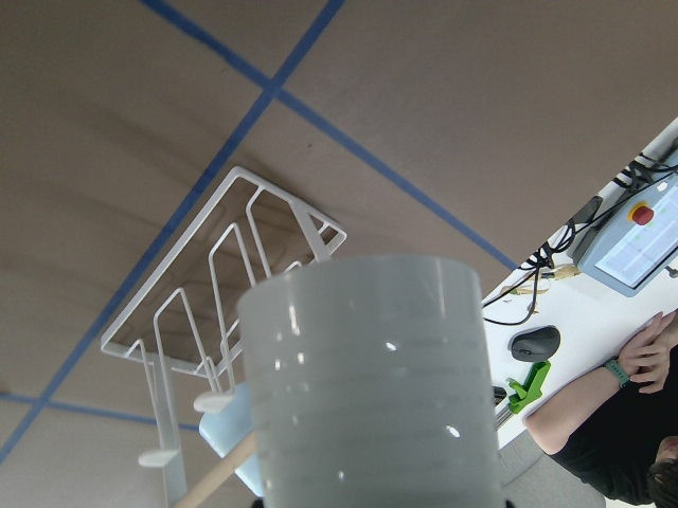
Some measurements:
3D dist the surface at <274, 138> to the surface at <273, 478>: 0.33 m
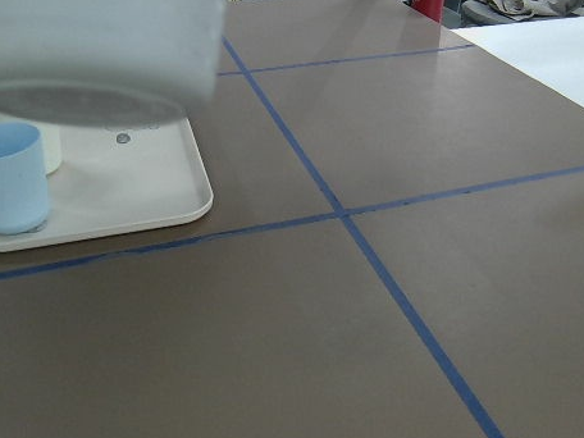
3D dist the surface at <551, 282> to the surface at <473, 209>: 0.12 m
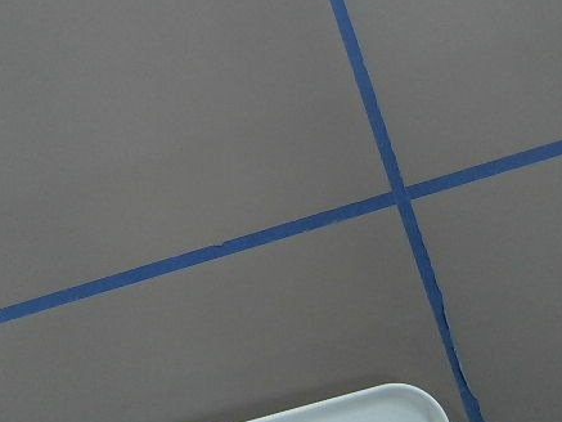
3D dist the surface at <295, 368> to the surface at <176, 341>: 0.08 m
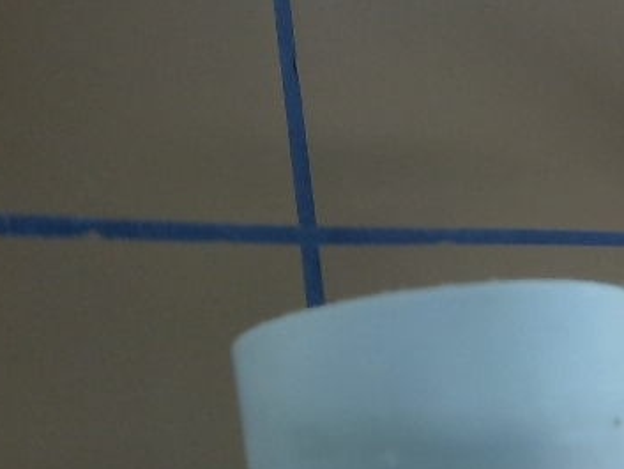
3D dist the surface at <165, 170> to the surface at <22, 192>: 0.06 m
